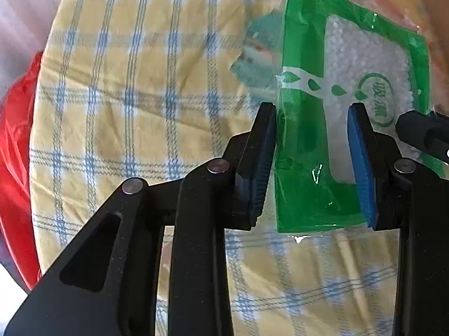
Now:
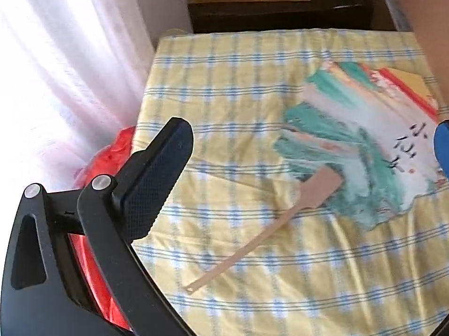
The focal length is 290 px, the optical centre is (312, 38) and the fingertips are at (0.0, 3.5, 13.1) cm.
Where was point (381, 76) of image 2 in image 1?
out of view
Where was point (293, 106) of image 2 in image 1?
[259, 16]
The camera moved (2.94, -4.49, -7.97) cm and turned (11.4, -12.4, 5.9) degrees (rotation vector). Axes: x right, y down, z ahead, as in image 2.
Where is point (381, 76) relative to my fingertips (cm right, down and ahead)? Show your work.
Same point in image 1: out of view, so can't triangulate
Depth: about 35.2 cm
Right of the camera: about 8.5 cm
Down from the camera: about 4.7 cm
Offset = (right, down, depth) - fingertips = (8.5, 4.7, 35.2) - (0.0, 3.5, 13.1) = (8.5, 1.2, 22.1) cm
Between the fingers? no
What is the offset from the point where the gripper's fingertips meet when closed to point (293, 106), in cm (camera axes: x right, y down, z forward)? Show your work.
Same point in image 1: (259, 16)
Lens distortion: small
With the camera's turn undone = (259, 16) rotated by (-11.4, 12.4, -5.9) degrees = (323, 76)
Disparity in x = 323 - 293 = 30 px
Pixels from centre = 323 - 312 = 11 px
Depth = (focal length * move right - pixels from centre * move ahead) / disparity = (290 * 2.94 - 11 * (-7.97)) / 30 = (852.6 - (-87.67)) / 30 = 940.27 / 30 = 31.3 cm
Right of the camera = (x - centre x) * depth / focal length = (293 - 312) * 31.3 / 290 = -2.1 cm
Down from the camera = (y - centre y) * depth / focal length = (106 - 38) * 31.3 / 290 = 7.3 cm
Offset = (right, down, depth) - fingertips = (-2.1, 7.3, 31.3) - (0.0, 3.5, 13.1) = (-2.1, 3.8, 18.2) cm
Between the fingers? no
